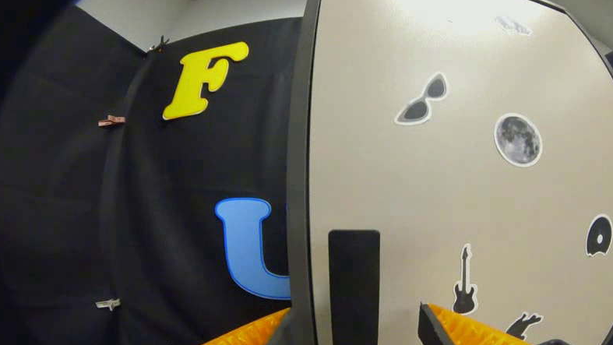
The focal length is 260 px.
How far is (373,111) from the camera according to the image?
0.17 metres

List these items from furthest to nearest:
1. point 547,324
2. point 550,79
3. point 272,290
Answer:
point 272,290 → point 550,79 → point 547,324

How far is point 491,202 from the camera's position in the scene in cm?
14.0

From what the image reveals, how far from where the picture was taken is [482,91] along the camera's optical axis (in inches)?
6.12

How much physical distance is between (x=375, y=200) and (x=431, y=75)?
0.395 feet

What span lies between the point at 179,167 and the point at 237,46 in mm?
507

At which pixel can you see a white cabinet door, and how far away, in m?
(477, 206), 0.143 m

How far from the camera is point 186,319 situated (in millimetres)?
606

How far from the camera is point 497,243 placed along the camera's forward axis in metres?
0.13

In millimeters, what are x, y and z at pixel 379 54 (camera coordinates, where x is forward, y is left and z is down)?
(181, -53, -111)

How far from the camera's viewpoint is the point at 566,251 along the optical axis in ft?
0.37

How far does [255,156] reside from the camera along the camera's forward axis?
0.68 metres

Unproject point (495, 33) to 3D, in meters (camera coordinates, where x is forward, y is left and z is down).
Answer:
(0.161, -0.168, -0.168)

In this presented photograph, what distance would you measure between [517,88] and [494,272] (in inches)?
6.82

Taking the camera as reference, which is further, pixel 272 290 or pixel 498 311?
pixel 272 290

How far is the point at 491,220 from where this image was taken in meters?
0.14

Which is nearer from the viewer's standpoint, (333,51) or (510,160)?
(510,160)

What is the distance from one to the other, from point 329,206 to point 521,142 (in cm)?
15.6
